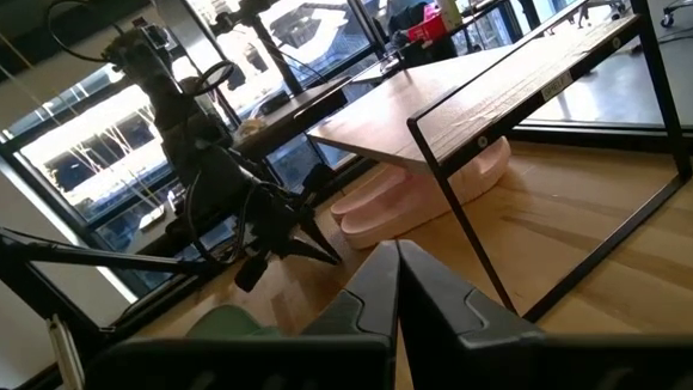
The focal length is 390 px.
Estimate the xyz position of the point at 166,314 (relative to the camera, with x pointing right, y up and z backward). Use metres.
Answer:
(-0.323, -0.214, -0.711)

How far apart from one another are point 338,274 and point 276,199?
0.403 feet

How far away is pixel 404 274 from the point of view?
0.280 feet

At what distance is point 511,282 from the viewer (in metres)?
0.321

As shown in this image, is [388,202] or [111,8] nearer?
[388,202]

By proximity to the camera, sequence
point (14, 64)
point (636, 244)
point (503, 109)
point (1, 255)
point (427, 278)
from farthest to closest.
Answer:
point (14, 64) → point (1, 255) → point (636, 244) → point (503, 109) → point (427, 278)

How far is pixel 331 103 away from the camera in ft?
3.673

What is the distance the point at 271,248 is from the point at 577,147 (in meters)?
0.388

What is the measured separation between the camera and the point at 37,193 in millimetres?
3296

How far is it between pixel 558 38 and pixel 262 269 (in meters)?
0.404

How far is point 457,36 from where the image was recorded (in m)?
2.562

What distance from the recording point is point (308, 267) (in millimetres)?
558

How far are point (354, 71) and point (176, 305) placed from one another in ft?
10.242

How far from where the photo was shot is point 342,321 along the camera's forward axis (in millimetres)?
62

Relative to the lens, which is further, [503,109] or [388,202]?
[388,202]

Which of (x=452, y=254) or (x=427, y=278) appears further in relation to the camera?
(x=452, y=254)

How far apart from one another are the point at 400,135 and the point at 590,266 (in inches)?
7.06

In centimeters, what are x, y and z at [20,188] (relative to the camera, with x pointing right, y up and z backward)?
(-260.6, 5.4, -319.3)

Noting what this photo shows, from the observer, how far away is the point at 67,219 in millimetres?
3404

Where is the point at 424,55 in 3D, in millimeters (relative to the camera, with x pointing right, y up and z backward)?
(494, 876, -2402)

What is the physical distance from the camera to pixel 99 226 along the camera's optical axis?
3.478 meters

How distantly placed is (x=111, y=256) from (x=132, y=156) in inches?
123.16

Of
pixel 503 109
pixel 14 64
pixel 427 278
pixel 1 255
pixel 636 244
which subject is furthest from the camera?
pixel 14 64
